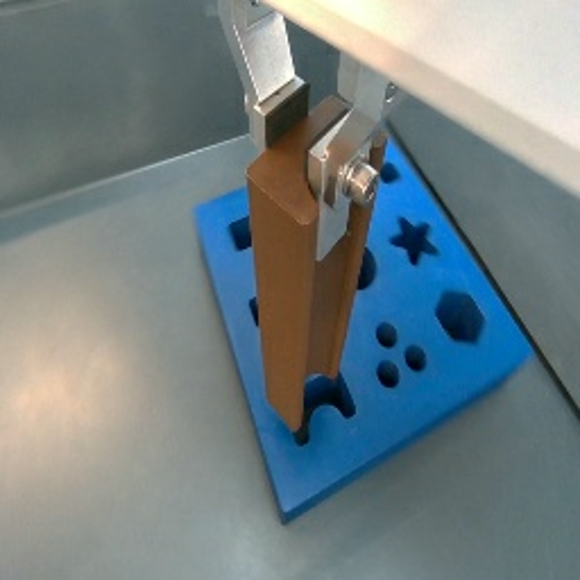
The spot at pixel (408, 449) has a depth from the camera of 30.7 cm.
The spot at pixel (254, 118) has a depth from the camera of 12.3 cm.
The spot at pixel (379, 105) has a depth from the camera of 10.1 cm.
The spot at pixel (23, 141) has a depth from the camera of 38.4 cm.
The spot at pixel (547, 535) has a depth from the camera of 28.0 cm.
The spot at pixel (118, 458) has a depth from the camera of 29.9 cm.
